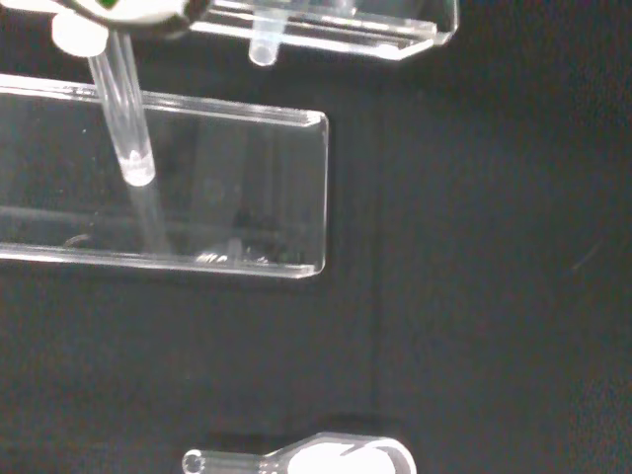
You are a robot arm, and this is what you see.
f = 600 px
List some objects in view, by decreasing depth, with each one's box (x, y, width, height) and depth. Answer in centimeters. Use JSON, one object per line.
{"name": "clear plastic test tube", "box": [88, 31, 68, 156], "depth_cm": 21.8}
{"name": "clear plastic test tube", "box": [249, 9, 40, 58], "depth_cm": 14.6}

